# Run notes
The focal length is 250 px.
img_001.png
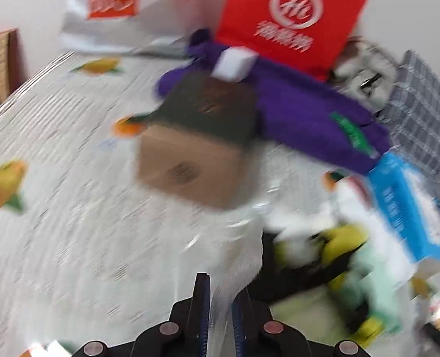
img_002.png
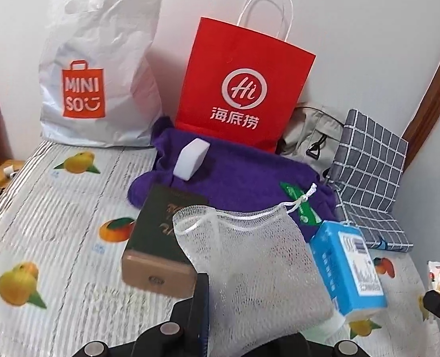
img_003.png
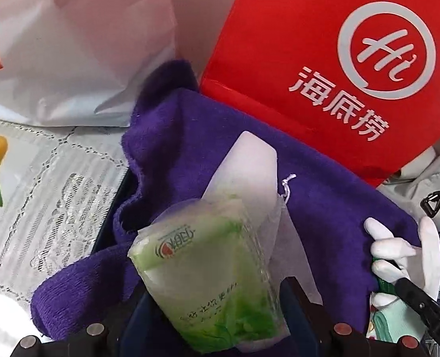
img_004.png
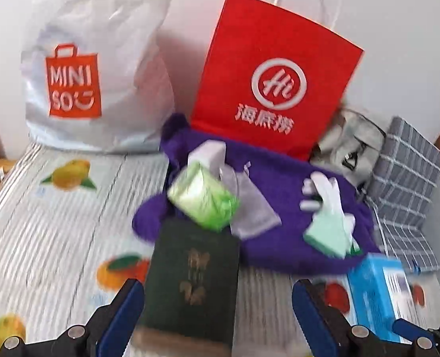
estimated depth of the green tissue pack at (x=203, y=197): 275 mm.
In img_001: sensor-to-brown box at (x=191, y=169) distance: 176 mm.
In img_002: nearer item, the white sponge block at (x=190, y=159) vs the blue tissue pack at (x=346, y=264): The blue tissue pack.
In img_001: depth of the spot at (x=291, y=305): 138 mm.
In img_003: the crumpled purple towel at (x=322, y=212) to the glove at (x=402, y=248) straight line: 88 mm.
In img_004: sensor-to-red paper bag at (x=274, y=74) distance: 339 mm.
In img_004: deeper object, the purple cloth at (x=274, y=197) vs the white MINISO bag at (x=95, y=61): The purple cloth.
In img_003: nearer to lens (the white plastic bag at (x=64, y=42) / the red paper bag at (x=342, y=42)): The white plastic bag.
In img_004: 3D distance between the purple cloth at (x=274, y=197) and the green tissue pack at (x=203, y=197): 154 mm.
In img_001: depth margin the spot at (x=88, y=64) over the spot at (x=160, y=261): 157 mm.
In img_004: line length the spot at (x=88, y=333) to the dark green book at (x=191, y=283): 127 mm.
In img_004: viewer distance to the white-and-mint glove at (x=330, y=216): 338 mm.
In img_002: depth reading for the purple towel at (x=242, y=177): 483 mm.
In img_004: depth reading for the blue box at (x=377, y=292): 240 mm.
